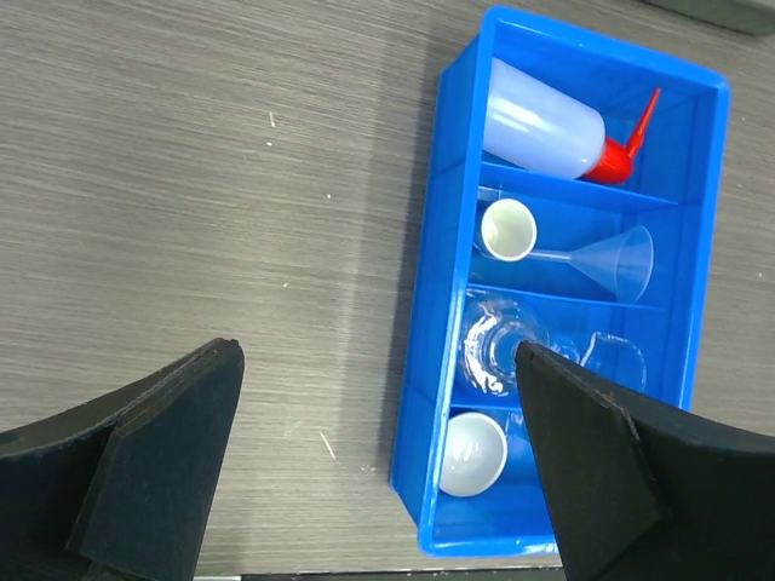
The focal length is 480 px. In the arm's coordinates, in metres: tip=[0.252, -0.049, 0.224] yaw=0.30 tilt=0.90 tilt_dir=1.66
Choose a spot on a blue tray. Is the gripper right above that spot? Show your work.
Blue tray: at (669, 196)
Where the gripper would land: (307, 316)
Gap right in the picture: about 0.273 m
Gap up in the picture: about 0.092 m
Picture right, in the arm's axes = (cos(yaw), sin(yaw)) = (cos(0.30), sin(0.30)) = (0.955, 0.296)
Picture up, in the arm's axes = (-sin(yaw), cos(yaw)) = (-0.296, 0.955)
Move = gap right * picture right + gap up * picture up = 0.273 * (0.955, 0.296) + 0.092 * (-0.296, 0.955) = (0.233, 0.169) m
New position = tip + move = (0.252, -0.049) + (0.233, 0.169) = (0.485, 0.120) m
Distance to move = sqrt(0.233^2 + 0.169^2) = 0.288 m
Lined up (within 0.02 m)? 0.288 >= 0.02, so no
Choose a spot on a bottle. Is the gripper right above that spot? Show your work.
Bottle: at (545, 132)
Where the gripper would land: (307, 316)
Gap right in the picture: about 0.163 m
Gap up in the picture: about 0.133 m
Picture right, in the arm's axes = (cos(yaw), sin(yaw)) = (cos(0.30), sin(0.30)) = (0.955, 0.296)
Picture up, in the arm's axes = (-sin(yaw), cos(yaw)) = (-0.296, 0.955)
Move = gap right * picture right + gap up * picture up = 0.163 * (0.955, 0.296) + 0.133 * (-0.296, 0.955) = (0.116, 0.175) m
New position = tip + move = (0.252, -0.049) + (0.116, 0.175) = (0.368, 0.126) m
Distance to move = sqrt(0.116^2 + 0.175^2) = 0.210 m
Lined up (within 0.02 m)? 0.210 >= 0.02, so no
